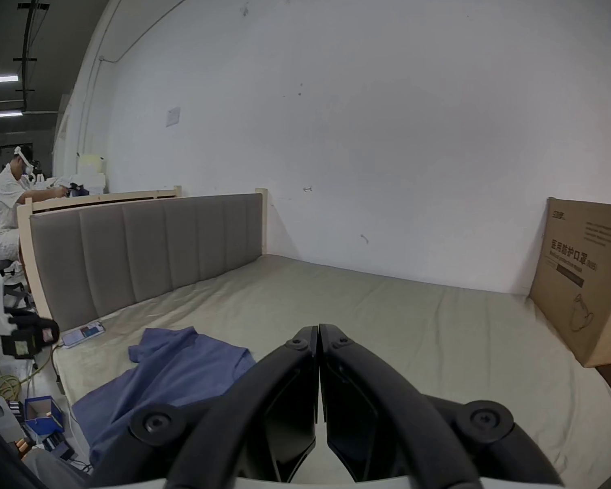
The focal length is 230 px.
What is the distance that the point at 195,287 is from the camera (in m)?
0.87

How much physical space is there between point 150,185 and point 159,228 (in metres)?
1.64

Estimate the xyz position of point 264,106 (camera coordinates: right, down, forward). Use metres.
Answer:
(-0.265, -0.828, 1.224)

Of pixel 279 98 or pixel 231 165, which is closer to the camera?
pixel 279 98

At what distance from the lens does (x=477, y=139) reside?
2.526 ft

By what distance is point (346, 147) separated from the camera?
3.501 feet

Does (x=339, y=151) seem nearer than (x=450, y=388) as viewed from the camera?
No

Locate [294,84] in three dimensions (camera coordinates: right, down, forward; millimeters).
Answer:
(-78, -911, 1107)

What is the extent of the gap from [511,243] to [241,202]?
4.430 feet

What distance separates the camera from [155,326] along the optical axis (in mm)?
581

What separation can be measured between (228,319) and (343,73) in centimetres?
124.0

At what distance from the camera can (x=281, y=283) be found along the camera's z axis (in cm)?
97.5

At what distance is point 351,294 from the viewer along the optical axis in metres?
0.89

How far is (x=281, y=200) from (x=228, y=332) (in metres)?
0.85

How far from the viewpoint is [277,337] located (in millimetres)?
618

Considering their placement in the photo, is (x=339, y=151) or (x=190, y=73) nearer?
(x=339, y=151)

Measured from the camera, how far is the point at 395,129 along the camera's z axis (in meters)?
0.94

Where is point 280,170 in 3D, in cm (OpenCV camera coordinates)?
(-14.4, -41.8, 126.0)

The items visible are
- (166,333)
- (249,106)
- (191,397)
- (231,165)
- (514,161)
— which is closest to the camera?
(191,397)

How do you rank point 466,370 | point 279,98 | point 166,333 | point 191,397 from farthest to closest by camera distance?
point 279,98
point 166,333
point 466,370
point 191,397

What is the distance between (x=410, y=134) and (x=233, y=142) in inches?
42.43

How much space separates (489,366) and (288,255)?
112.8cm

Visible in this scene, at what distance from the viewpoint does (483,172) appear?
79.5 cm
